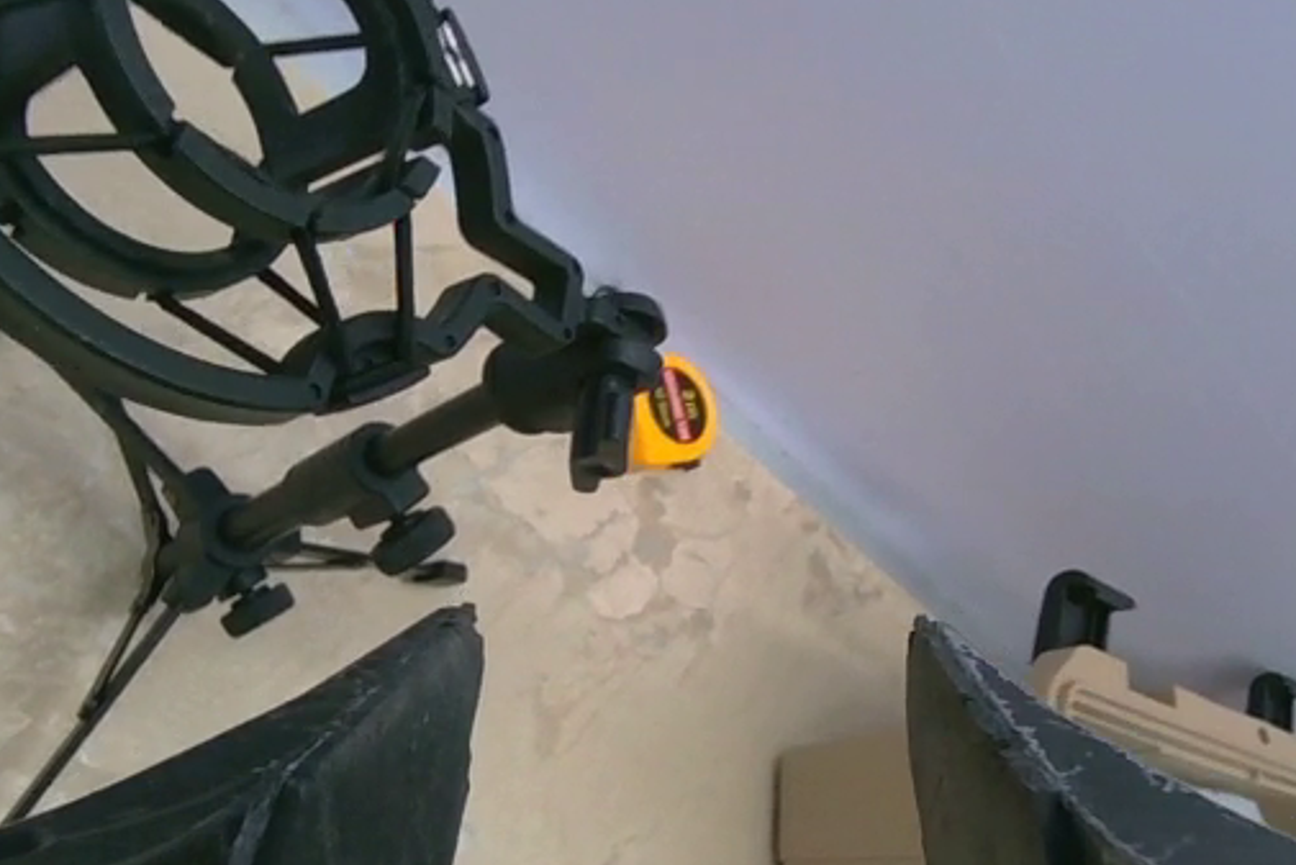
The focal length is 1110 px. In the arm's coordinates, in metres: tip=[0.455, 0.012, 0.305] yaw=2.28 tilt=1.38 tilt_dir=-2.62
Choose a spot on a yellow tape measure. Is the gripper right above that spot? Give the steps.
Yellow tape measure: pixel (671, 422)
Going straight down, the gripper lands at: (42, 836)
Offset right in the picture ≈ 0.218 m
Offset up in the picture ≈ 0.216 m
Picture right, in the arm's axes = (cos(yaw), sin(yaw)) = (cos(2.28), sin(2.28)) = (-0.651, 0.759)
Picture up, in the arm's axes = (-sin(yaw), cos(yaw)) = (-0.759, -0.651)
Move = offset right × picture right + offset up × picture up = 0.218 × (-0.651, 0.759) + 0.216 × (-0.759, -0.651) = (-0.306, 0.025) m
Target = tip + move = (0.455, 0.012) + (-0.306, 0.025) = (0.149, 0.037) m
Length of the move = √((-0.306)² + 0.025²) = 0.307 m
Lined up (within 0.02 m)? 0.307 ≥ 0.02, so no
